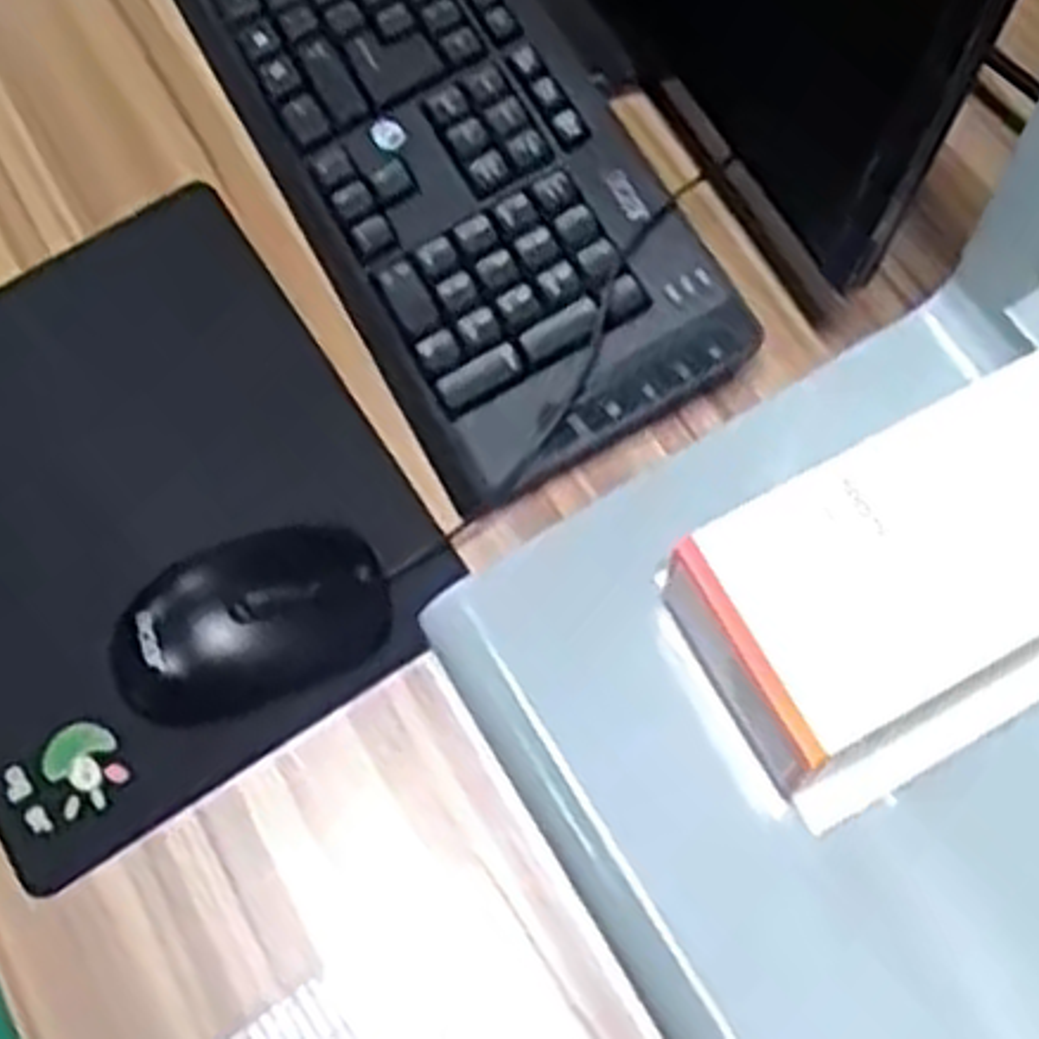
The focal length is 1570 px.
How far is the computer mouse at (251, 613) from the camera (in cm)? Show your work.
Opposite edges: (114, 675), (382, 569)
Physical size ≈ 11.2 cm
Size in the image = √((382 − 114)² + (675 − 569)²) = 288 px
Depth = focal length × physical size ÷ size in the image = 1570 × 11.2 ÷ 288 = 61.1 cm
